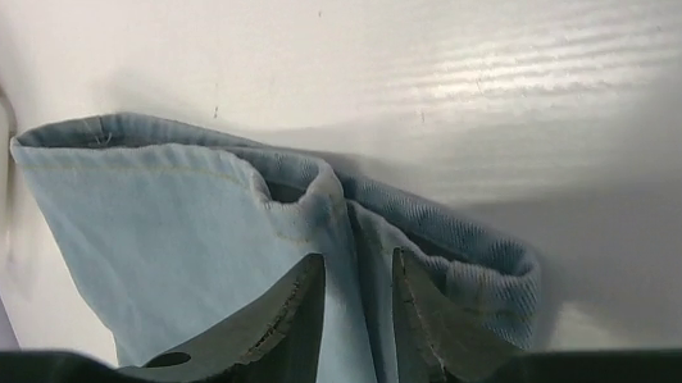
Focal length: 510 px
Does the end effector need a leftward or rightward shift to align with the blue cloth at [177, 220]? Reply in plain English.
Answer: Left!
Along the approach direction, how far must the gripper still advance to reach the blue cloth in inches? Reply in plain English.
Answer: 2.4 inches or so.
